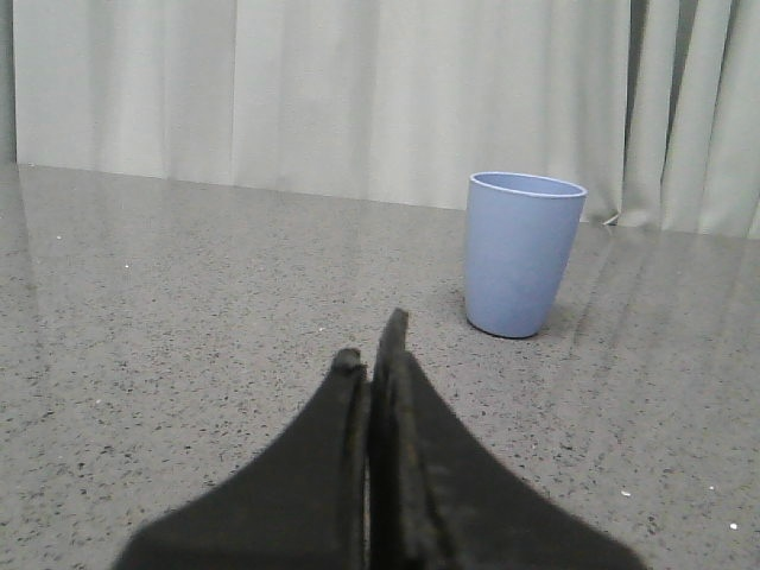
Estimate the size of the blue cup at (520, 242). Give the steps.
True size ≈ 12.3 cm
Opposite edges: (508, 337), (529, 174)
Apparent size = √((529 - 508)² + (337 - 174)²) = 164 px
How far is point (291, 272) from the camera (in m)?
0.495
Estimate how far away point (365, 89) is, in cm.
74.9
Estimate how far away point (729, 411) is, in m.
0.342
